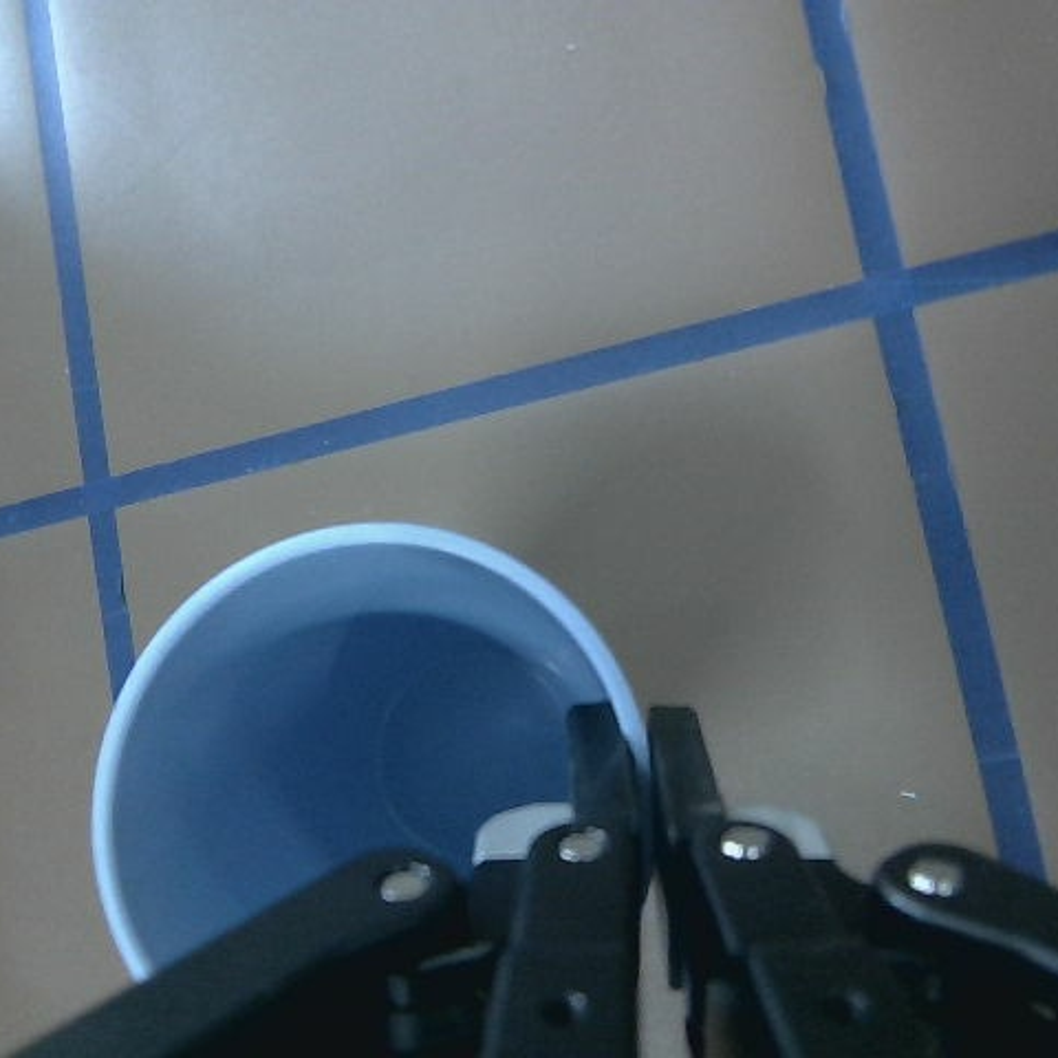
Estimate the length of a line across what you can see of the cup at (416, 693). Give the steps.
True size ≈ 8.5 cm
Edge pixels: (93, 797), (597, 636)
Size in pixels = √((597 - 93)² + (797 - 636)²) = 529 px
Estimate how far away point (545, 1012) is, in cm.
8.1
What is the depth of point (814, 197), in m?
0.264
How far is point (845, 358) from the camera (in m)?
0.260
